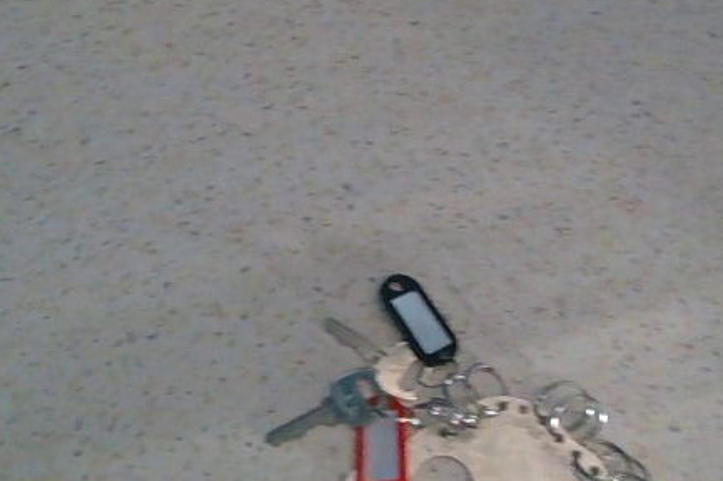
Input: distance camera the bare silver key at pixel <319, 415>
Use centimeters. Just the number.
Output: 27.9
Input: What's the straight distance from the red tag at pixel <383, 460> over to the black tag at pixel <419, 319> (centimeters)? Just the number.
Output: 6.5
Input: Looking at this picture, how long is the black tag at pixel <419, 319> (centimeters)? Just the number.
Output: 4.8
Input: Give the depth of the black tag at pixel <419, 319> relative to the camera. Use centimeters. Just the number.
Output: 29.6
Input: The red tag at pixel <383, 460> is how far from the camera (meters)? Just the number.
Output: 0.270
